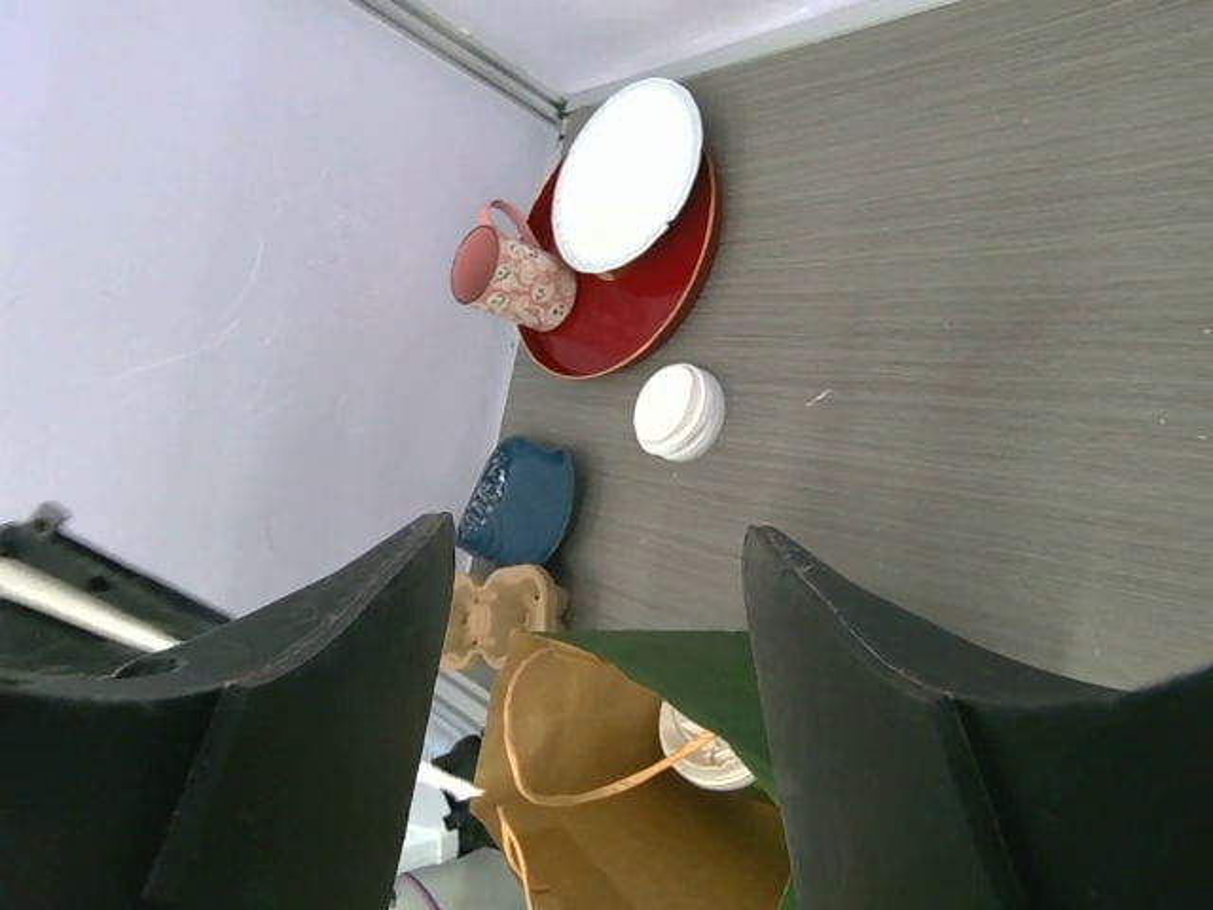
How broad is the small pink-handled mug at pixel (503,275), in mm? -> 132 mm or so.
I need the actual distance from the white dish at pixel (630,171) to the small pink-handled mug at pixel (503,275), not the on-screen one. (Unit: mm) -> Roughly 173 mm in a straight line.
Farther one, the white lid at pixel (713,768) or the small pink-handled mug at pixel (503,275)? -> The small pink-handled mug.
